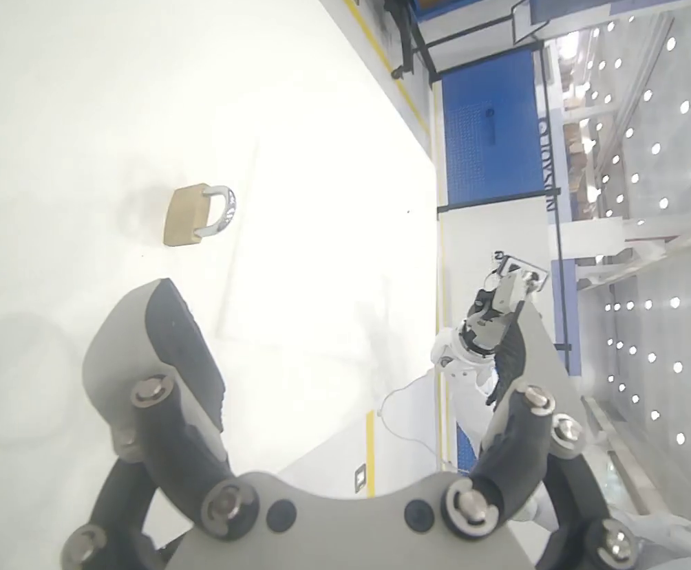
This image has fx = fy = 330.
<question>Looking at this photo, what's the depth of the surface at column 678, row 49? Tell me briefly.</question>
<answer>The surface at column 678, row 49 lies at roughly 3.53 m from the camera.</answer>
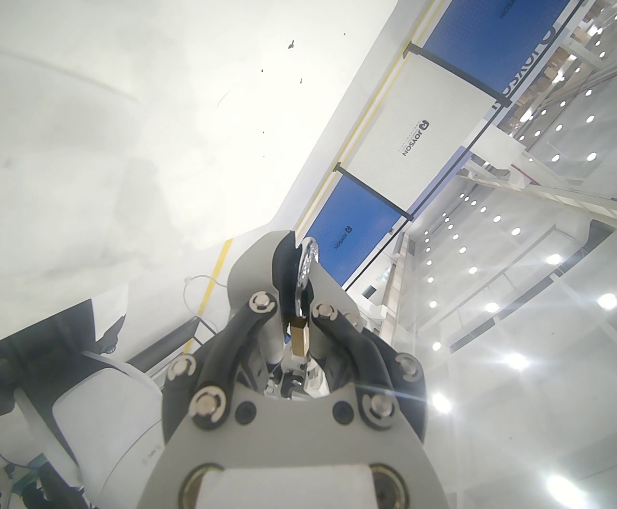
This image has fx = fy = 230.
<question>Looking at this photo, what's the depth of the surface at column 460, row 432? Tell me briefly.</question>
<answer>The surface at column 460, row 432 lies at roughly 4.27 m from the camera.</answer>
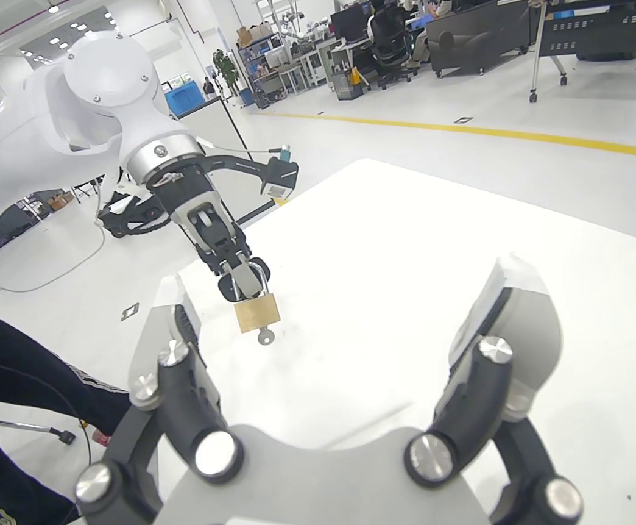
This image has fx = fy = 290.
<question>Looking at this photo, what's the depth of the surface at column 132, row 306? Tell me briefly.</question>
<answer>The surface at column 132, row 306 lies at roughly 2.17 m from the camera.</answer>
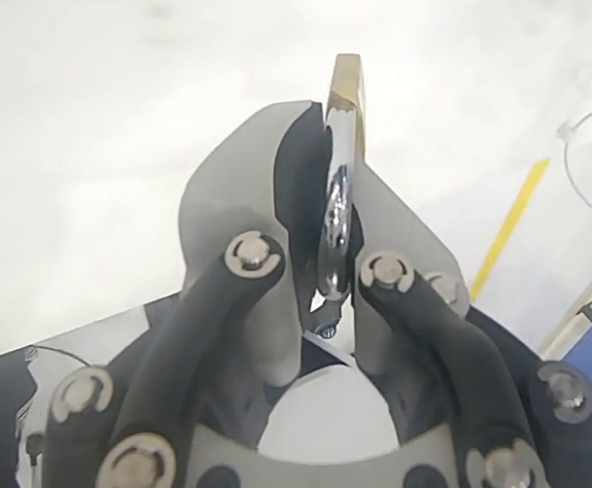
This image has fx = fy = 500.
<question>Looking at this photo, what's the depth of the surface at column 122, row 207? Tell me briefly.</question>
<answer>The surface at column 122, row 207 lies at roughly 0.25 m from the camera.</answer>
